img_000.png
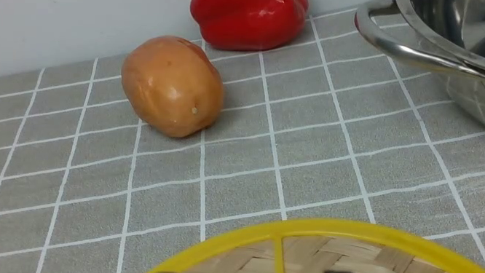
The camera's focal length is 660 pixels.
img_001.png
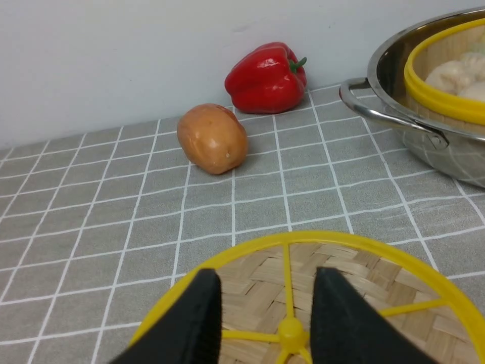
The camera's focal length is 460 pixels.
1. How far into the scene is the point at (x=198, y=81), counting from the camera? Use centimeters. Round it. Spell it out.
Fifty-two centimetres
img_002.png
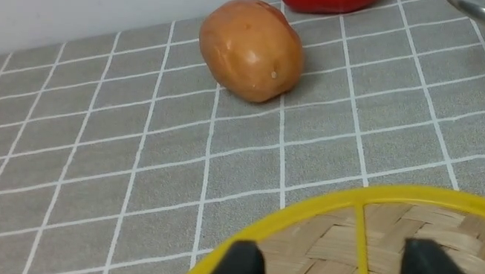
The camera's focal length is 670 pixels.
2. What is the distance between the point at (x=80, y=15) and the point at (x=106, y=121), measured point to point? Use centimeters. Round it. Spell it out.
Fourteen centimetres
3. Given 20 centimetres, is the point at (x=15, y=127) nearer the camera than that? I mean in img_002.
No
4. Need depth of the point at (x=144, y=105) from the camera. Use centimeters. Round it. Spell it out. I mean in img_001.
Fifty-three centimetres
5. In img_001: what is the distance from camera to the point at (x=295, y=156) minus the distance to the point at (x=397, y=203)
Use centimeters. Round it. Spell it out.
Seven centimetres
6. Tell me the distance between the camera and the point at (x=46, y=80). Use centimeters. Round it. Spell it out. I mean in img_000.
Fifty-one centimetres
